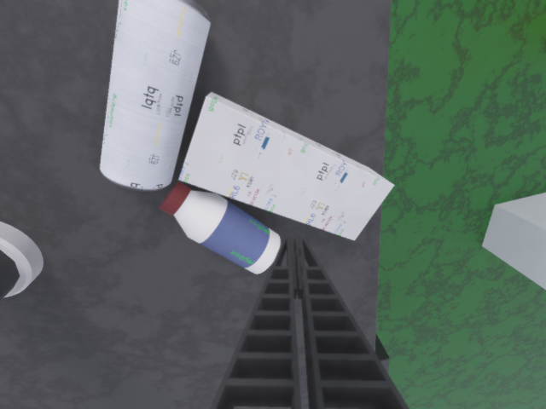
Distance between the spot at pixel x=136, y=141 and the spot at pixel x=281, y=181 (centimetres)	11.0 cm
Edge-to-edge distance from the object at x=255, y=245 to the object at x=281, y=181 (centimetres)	1.4 cm
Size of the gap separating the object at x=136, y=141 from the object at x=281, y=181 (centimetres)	0.7 cm
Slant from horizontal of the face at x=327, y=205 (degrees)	0 deg
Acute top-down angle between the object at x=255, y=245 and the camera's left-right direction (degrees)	42 deg
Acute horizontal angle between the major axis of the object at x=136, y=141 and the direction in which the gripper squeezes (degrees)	67 deg
